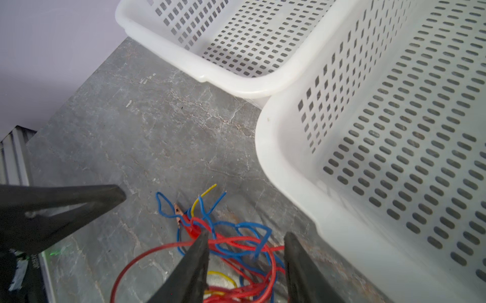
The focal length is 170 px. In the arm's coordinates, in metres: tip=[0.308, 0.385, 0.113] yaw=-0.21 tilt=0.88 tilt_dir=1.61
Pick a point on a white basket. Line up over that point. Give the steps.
White basket: at (370, 138)
Where the gripper would land: (269, 229)
Offset right in the image ≈ 0.111 m
Offset up in the image ≈ 0.083 m
Image right, in the arm's axes = (cos(yaw), sin(yaw)) = (cos(-0.21), sin(-0.21)) = (0.978, -0.208)
Image up, in the arm's axes = (-sin(yaw), cos(yaw)) = (0.208, 0.978)
Move = offset right * image right + offset up * image up = 0.111 * (0.978, -0.208) + 0.083 * (0.208, 0.978) = (0.126, 0.058) m
New position = tip + move = (0.308, 0.385) + (0.126, 0.058) = (0.434, 0.443) m
Length of the move = sqrt(0.126^2 + 0.058^2) = 0.139 m
Lined up already (within 0.02 m)? 0.139 >= 0.02, so no
